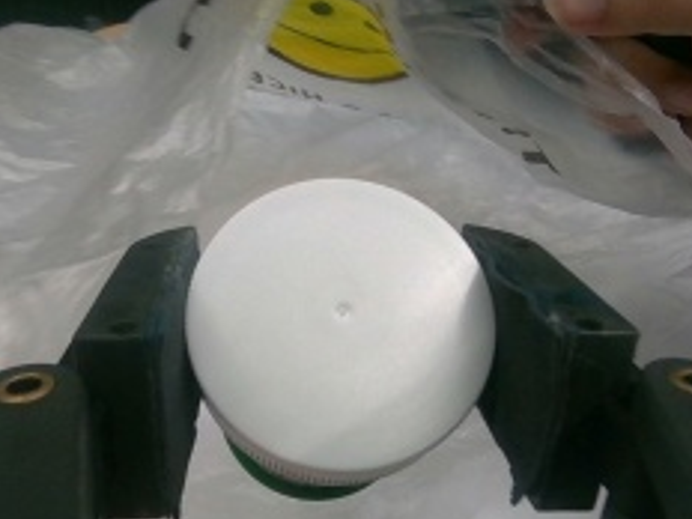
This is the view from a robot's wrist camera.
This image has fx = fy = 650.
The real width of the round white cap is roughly 4.6 centimetres.
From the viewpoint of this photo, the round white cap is 9.5 centimetres away.
